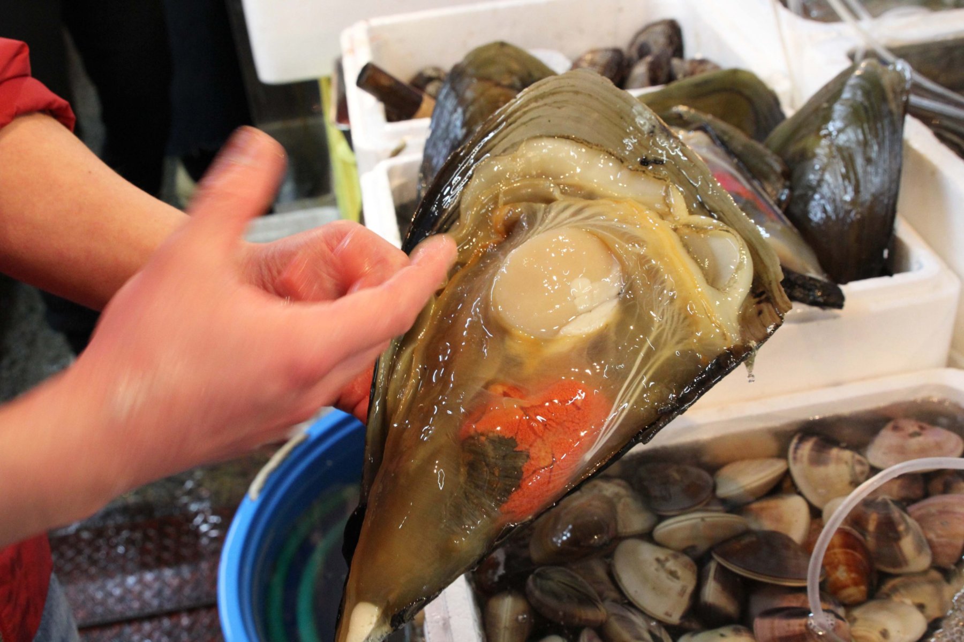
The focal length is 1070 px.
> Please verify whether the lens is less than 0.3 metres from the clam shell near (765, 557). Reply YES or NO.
NO
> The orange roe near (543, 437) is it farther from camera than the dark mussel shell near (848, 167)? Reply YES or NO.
NO
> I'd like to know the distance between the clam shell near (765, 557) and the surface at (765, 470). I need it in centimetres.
I get 7.3 centimetres.
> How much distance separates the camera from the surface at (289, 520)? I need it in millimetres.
Looks like 836 millimetres.
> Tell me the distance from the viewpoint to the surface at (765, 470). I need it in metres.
The depth is 0.738 metres.
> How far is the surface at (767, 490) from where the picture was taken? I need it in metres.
Approximately 0.732 metres.
